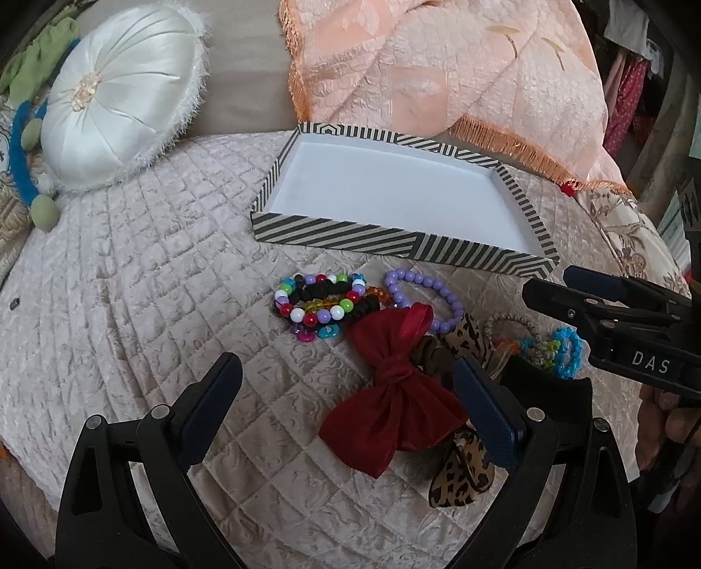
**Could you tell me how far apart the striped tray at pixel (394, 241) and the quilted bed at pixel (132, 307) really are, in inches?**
~9.8in.

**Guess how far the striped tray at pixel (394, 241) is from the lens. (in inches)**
~9.2in.

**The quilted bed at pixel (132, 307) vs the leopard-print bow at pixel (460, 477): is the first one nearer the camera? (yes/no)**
No.

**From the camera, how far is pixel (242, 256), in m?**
~0.236m.

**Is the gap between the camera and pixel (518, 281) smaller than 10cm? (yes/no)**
No.

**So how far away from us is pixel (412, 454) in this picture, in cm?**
~14.9cm.

